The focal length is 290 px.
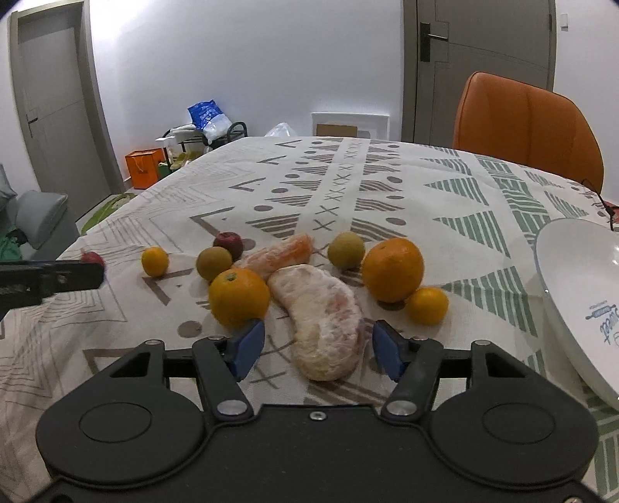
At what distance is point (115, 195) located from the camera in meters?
2.191

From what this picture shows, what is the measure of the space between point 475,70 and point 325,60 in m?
0.840

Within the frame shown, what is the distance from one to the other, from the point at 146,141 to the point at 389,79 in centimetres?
198.4

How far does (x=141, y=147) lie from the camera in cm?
206.9

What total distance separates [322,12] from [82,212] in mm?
2415

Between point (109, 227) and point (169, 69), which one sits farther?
point (169, 69)

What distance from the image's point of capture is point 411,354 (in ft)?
0.296

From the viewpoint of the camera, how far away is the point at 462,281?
0.631ft

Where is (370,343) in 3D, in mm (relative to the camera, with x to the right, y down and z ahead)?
(30, 51, 161)

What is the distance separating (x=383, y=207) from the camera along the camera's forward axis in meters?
0.272

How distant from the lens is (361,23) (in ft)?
3.829

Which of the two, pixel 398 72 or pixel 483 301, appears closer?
pixel 483 301

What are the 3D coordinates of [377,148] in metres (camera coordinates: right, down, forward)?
(0.092, -0.166, 0.422)

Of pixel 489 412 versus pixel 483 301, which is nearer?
pixel 489 412

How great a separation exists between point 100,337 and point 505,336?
0.915ft

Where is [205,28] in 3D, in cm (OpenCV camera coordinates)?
(-73.8, -149.5, 134.7)

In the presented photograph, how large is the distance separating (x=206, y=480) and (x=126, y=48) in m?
2.757

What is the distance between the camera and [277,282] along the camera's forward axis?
18.7 cm

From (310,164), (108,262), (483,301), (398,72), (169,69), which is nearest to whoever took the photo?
(483,301)

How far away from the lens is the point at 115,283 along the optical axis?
0.207m

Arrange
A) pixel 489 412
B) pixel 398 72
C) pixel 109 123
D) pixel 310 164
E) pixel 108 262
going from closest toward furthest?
pixel 489 412
pixel 108 262
pixel 310 164
pixel 398 72
pixel 109 123

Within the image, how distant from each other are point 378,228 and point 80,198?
2696 millimetres

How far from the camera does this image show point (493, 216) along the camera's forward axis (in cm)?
25.6
